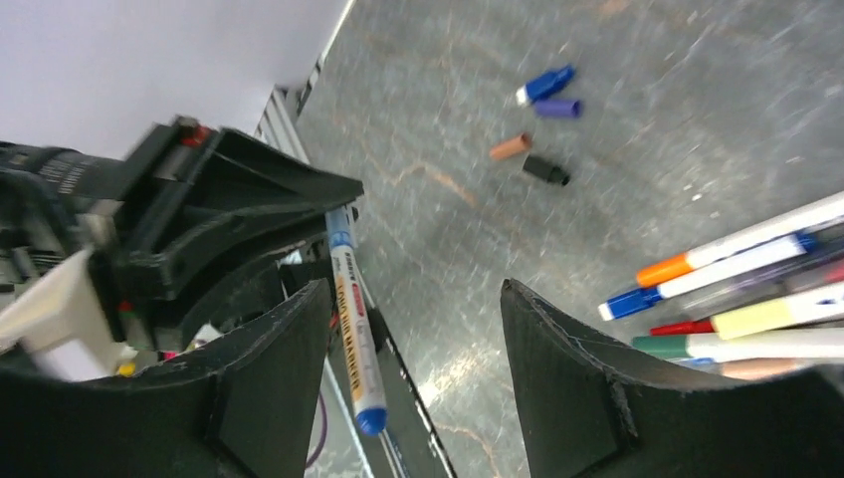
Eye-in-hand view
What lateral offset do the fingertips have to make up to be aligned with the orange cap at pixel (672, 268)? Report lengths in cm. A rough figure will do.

Close to 15 cm to the right.

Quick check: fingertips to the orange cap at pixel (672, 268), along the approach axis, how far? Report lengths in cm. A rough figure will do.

Roughly 6 cm ahead of the tips.

